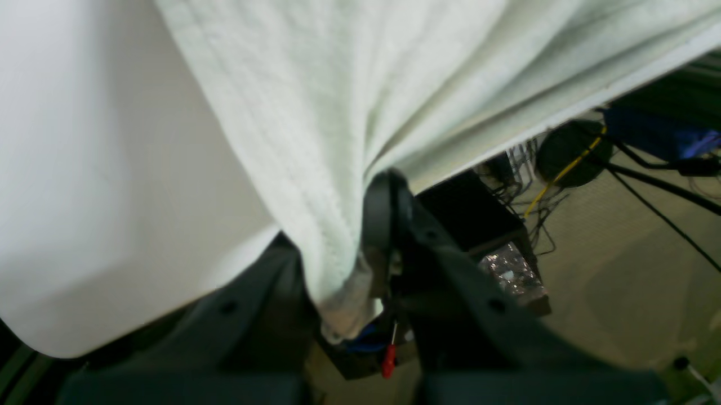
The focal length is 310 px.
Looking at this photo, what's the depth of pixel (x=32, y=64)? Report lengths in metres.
0.166

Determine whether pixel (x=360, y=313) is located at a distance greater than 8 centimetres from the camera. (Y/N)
Y.

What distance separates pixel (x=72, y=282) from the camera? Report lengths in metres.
0.230

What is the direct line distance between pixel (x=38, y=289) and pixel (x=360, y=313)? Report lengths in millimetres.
285

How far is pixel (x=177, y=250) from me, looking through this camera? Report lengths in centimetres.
21.6

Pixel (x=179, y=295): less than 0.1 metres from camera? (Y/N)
N.

